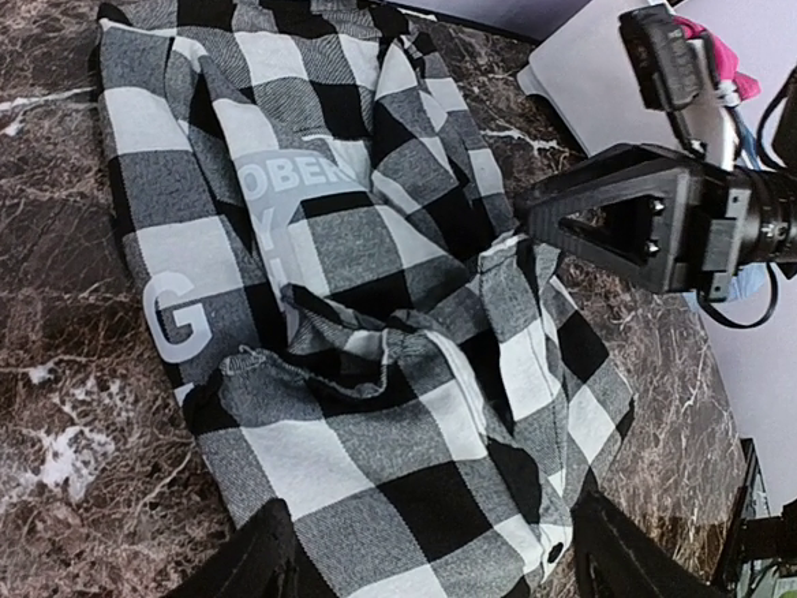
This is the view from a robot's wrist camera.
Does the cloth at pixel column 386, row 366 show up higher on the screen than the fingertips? yes
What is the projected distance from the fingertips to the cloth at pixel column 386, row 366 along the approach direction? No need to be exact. 9 cm
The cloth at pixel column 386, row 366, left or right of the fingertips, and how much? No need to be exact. left 2 cm
